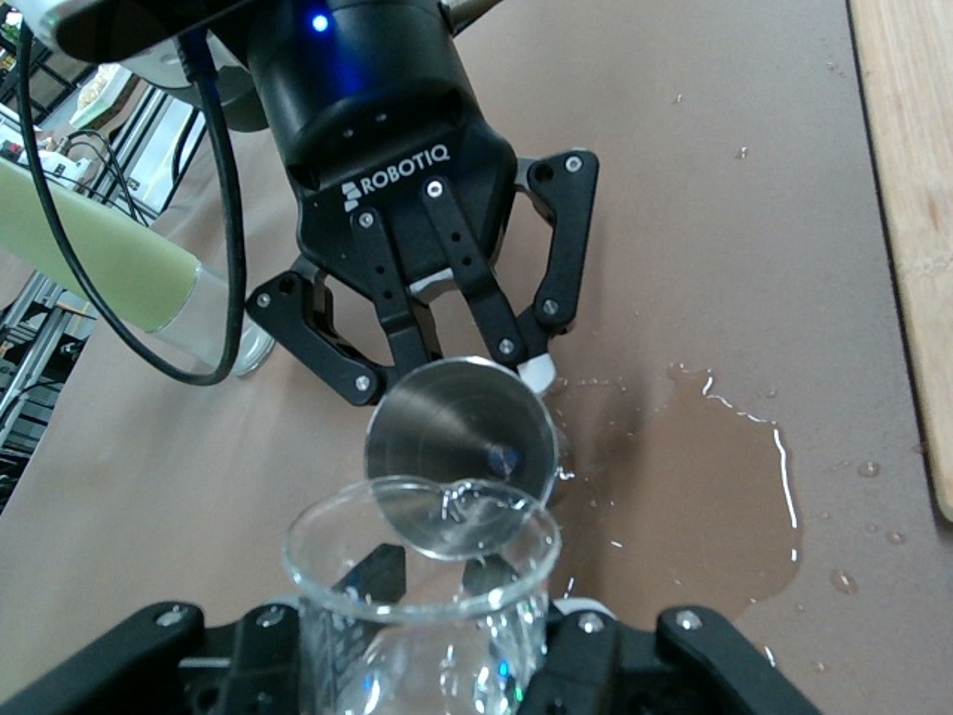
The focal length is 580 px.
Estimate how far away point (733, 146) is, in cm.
31.3
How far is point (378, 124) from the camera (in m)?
0.207
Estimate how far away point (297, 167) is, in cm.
21.4
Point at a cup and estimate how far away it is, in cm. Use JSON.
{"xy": [434, 656], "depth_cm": 9.8}
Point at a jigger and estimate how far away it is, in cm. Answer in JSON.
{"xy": [463, 449], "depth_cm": 17.7}
